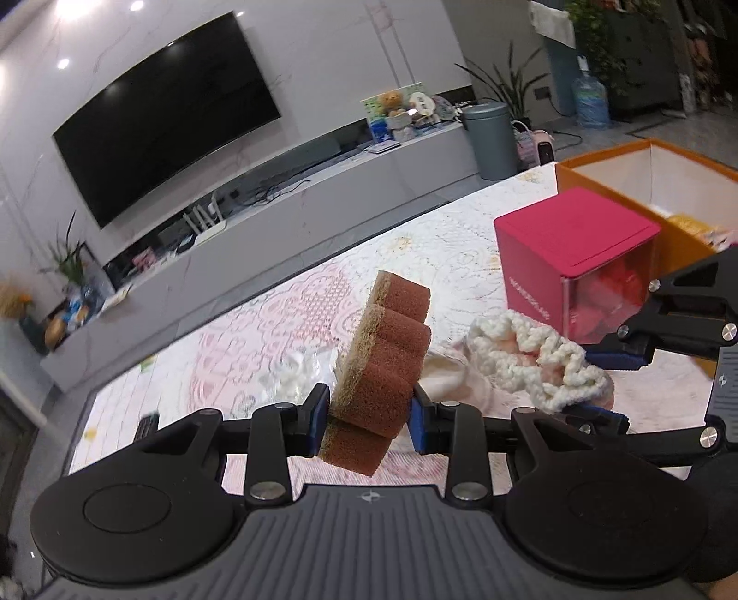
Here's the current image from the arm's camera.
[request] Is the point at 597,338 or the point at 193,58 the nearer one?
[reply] the point at 597,338
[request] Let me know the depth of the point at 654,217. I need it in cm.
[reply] 21 centimeters
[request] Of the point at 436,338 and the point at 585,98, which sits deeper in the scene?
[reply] the point at 585,98
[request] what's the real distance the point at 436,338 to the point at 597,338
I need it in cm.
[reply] 17 centimeters
